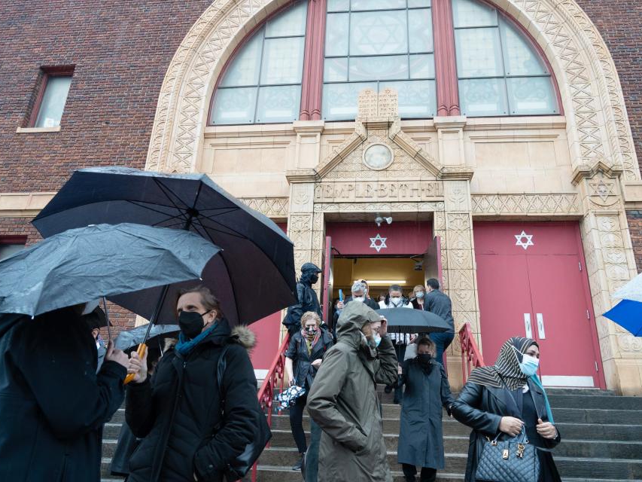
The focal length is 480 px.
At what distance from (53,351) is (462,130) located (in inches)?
401

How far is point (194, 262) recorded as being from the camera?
2333mm

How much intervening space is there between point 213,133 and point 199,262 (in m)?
9.64

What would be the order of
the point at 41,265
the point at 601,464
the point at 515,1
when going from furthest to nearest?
the point at 515,1 → the point at 601,464 → the point at 41,265

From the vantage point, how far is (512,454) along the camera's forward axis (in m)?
3.24

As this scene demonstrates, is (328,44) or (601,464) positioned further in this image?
(328,44)

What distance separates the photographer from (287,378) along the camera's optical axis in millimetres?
8508

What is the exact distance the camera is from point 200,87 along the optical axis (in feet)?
38.4

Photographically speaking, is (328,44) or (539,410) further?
(328,44)

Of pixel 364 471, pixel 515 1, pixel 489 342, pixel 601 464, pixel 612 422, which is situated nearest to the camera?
pixel 364 471

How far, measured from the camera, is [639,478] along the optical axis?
17.7 ft

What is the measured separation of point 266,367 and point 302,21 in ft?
29.3

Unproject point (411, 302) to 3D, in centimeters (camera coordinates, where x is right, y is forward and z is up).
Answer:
(176, 934, -119)

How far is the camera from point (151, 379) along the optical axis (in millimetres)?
2677

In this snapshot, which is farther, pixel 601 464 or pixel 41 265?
pixel 601 464

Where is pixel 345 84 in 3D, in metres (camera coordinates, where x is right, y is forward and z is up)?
(0.61, 11.78, 3.85)

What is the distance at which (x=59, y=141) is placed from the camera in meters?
11.3

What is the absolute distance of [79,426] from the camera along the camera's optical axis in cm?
212

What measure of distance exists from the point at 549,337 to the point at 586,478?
4.45m

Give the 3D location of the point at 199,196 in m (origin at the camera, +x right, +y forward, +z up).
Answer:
(-0.81, 3.18, 0.30)

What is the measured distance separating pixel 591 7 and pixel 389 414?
35.3ft

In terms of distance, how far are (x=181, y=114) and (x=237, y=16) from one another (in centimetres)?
319

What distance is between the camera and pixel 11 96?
12.0 metres
